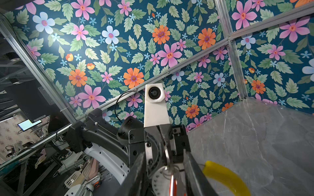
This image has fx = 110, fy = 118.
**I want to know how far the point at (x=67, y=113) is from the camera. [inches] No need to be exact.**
24 inches from the camera.

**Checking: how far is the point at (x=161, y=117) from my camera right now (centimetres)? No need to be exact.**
Depth: 19 centimetres.

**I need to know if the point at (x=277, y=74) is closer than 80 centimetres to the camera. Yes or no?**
Yes.

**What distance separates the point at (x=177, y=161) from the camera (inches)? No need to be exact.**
7 inches, roughly.

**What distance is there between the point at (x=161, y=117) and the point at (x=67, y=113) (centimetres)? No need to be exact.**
About 67 centimetres.

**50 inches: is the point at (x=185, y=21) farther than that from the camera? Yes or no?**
No.

